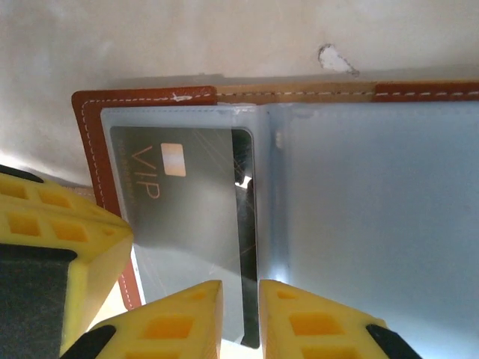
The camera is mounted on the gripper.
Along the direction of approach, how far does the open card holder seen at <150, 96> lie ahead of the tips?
~3.1 centimeters.

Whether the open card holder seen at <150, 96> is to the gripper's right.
Nope.

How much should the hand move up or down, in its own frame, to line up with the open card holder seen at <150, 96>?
Up 5.6 centimeters.

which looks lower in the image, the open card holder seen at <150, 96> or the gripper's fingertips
The gripper's fingertips.

